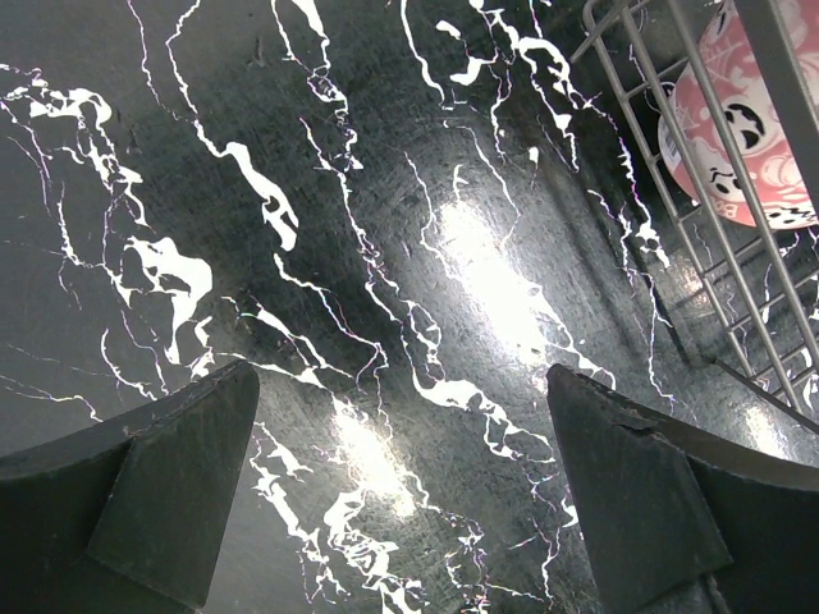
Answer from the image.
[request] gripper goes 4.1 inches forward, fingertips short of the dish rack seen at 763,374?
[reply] no
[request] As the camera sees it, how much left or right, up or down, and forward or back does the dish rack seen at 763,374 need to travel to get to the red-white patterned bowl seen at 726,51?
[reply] left by 3.3 inches / up by 4.9 inches / back by 3.9 inches
